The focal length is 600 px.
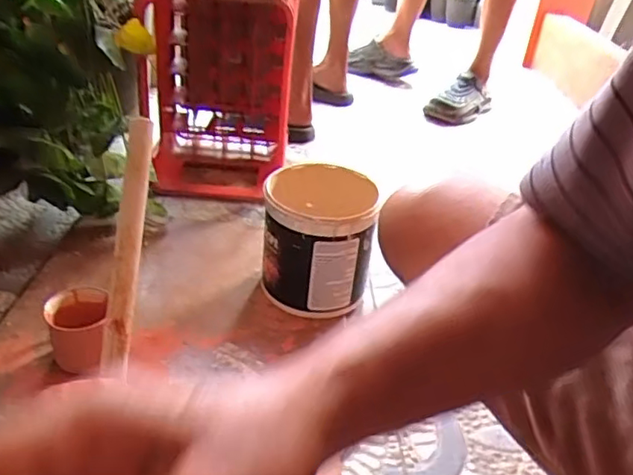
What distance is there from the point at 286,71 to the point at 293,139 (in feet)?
0.570

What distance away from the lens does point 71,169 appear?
92.4 centimetres

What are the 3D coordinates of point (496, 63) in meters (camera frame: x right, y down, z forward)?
(0.635, -0.614, 2.103)

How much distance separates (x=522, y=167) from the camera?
243.8 cm

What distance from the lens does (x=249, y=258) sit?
3.414 ft

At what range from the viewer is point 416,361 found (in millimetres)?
279

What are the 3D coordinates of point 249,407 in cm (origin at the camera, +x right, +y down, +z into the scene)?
(-2.5, 6.4, 22.4)

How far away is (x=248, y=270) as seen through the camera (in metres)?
1.019

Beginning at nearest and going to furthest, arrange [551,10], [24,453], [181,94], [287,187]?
[24,453] → [287,187] → [181,94] → [551,10]

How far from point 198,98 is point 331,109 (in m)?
0.434

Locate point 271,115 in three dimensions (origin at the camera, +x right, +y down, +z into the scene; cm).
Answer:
(-10.7, -28.8, 141.1)

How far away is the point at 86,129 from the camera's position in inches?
40.42

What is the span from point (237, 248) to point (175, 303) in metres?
0.188

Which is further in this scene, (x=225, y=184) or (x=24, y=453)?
(x=225, y=184)

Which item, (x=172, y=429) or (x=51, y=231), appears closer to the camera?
(x=172, y=429)

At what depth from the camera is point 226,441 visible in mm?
208

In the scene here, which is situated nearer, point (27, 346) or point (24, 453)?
point (24, 453)

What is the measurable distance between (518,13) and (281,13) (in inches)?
50.48

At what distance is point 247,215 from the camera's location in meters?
1.189

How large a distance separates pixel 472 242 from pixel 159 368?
59.5cm

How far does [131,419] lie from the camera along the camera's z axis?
201 millimetres

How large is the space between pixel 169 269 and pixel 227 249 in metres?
0.119

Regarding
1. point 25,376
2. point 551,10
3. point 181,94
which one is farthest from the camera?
point 551,10
